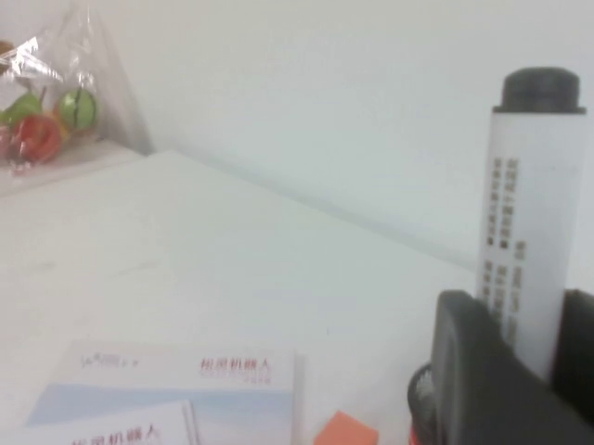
(1) Which object lies further away from the lens, pixel (x=263, y=328) or pixel (x=232, y=29)?
[A] pixel (x=232, y=29) [B] pixel (x=263, y=328)
Solution: [A]
(2) Estimate the camera's range to pixel (x=454, y=201).
[A] 14 cm [B] 24 cm [C] 41 cm [D] 70 cm
Solution: [D]
(3) how far apart pixel (x=232, y=29) and pixel (x=327, y=131)
[A] 21 cm [B] 42 cm
Solution: [A]
